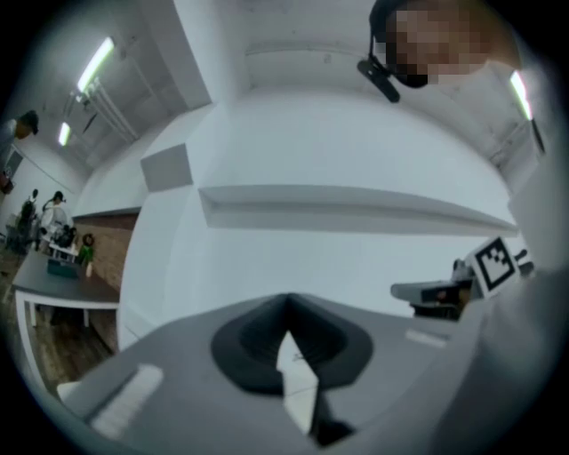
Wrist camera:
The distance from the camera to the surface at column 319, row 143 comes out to 63.1 cm.
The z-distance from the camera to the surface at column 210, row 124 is 58.7 cm.
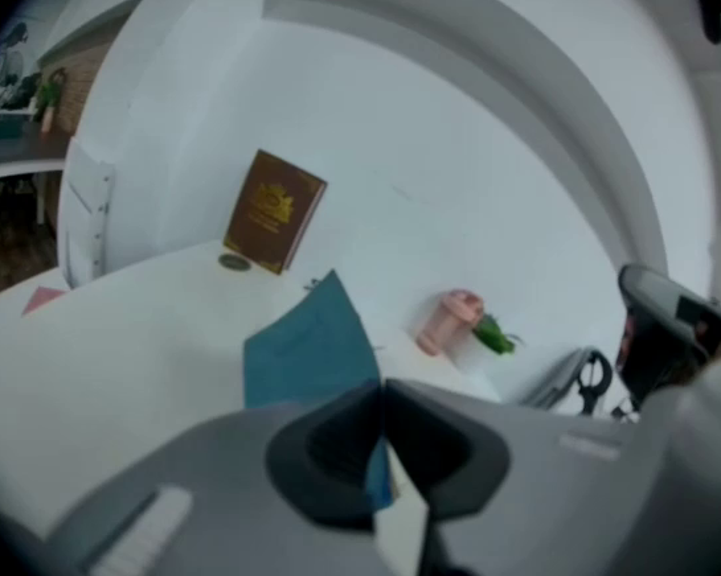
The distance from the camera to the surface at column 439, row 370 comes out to 42.0 cm.
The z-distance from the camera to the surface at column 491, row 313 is 48.0 cm.
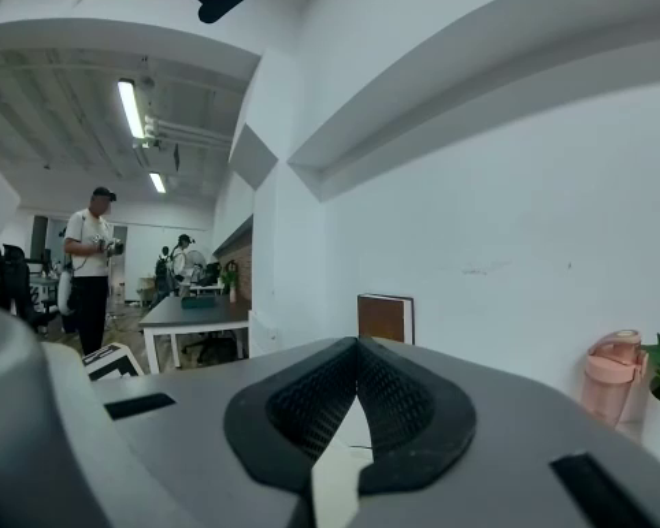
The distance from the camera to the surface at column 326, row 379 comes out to 9.4 cm.
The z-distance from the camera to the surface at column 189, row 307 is 144.7 cm.
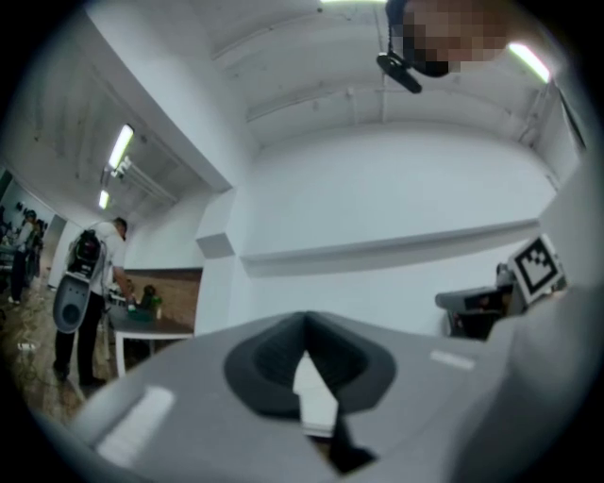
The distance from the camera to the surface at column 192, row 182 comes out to 222.6 cm.
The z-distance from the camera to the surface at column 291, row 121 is 148.8 cm.
